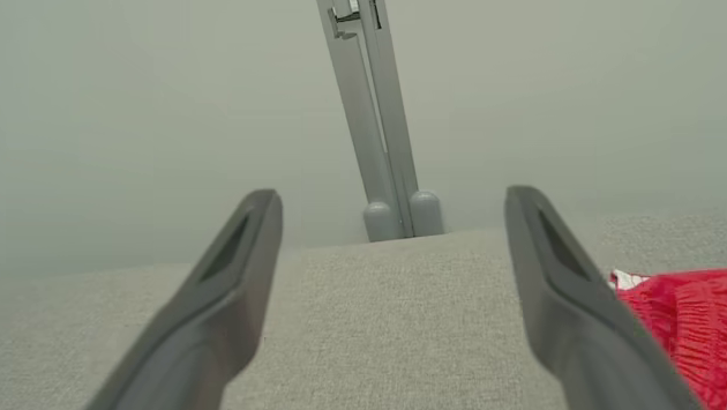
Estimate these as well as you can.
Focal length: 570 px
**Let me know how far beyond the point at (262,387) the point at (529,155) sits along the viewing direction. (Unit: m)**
0.332 metres

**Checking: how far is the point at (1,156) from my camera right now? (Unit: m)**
0.687 metres

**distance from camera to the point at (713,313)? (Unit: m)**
0.255 metres

